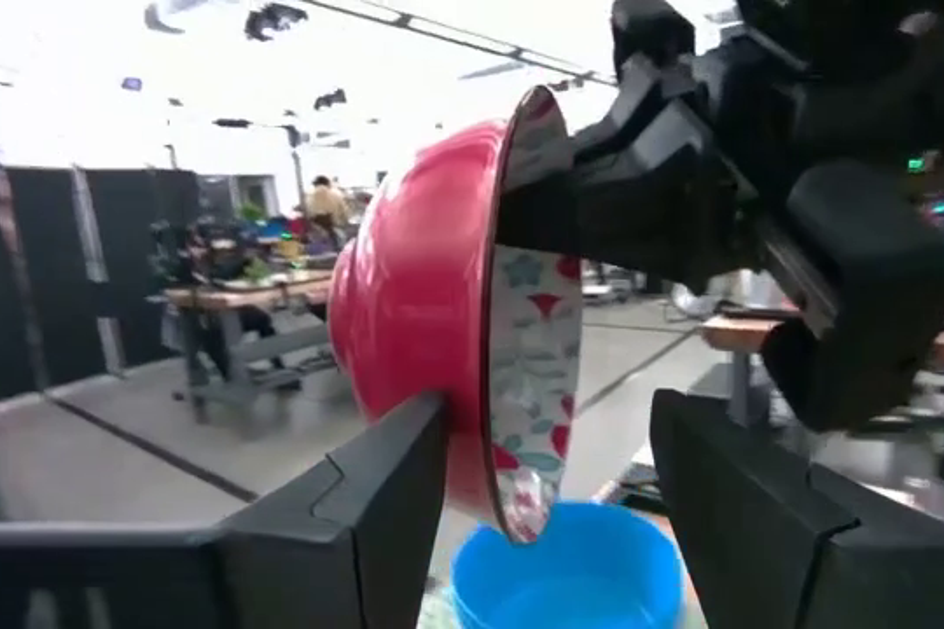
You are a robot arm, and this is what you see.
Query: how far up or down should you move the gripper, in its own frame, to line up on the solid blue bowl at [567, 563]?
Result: 0.199 m down.
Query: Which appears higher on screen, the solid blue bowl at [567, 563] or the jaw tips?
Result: The jaw tips.
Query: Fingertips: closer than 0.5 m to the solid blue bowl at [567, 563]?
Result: Yes.
